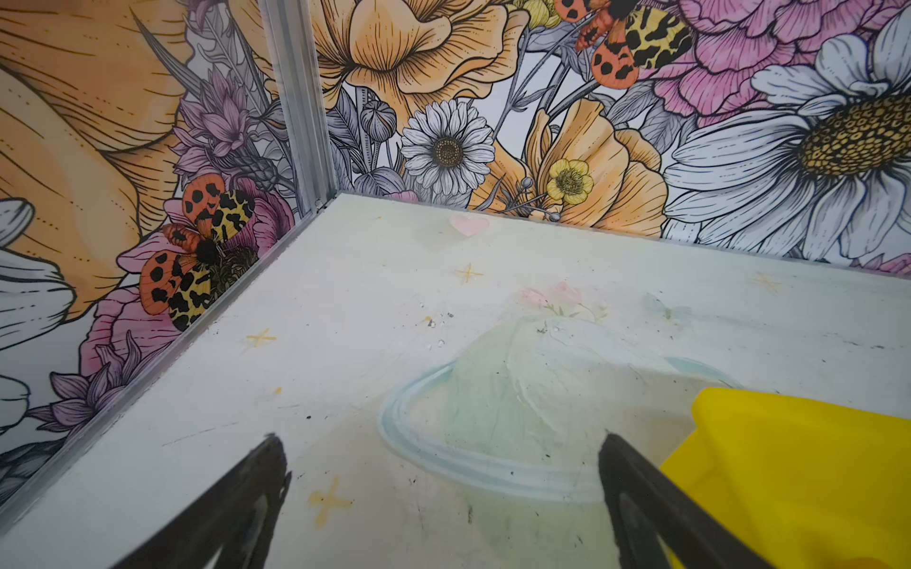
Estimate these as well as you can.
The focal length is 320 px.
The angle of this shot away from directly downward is 50 deg.
